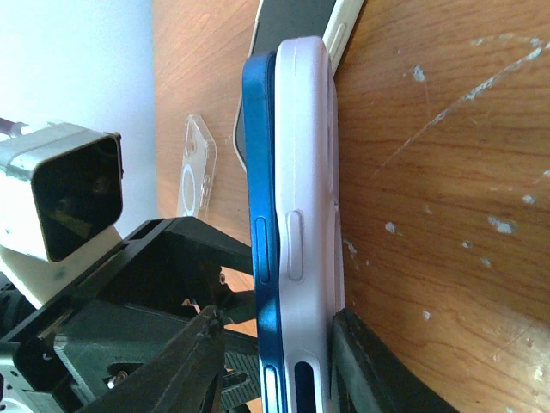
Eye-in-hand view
**Question:** How far back from the lens is the spot at pixel 520,162?
A) 0.052 metres
B) 0.031 metres
C) 0.148 metres
D) 0.088 metres
**Answer:** D

**Question:** The spot at pixel 481,331 — depth?
A) 0.100 metres
B) 0.209 metres
**Answer:** A

**Question:** depth from camera for the spot at pixel 485,283
A) 0.034 metres
B) 0.020 metres
C) 0.057 metres
D) 0.098 metres
**Answer:** D

**Question:** Check whether the distance from the camera to the spot at pixel 496,78 is below 0.2 metres.
A) No
B) Yes
**Answer:** B

**Question:** Please report the distance between the lens and the spot at pixel 430,186.
A) 0.168 metres
B) 0.113 metres
**Answer:** B

**Question:** the spot at pixel 248,313 further from lens than the spot at pixel 524,245
A) No
B) Yes
**Answer:** B

**Question:** Find the distance between the spot at pixel 248,313 and the spot at pixel 430,186.
A) 0.114 metres
B) 0.223 metres
C) 0.864 metres
D) 0.440 metres
**Answer:** A

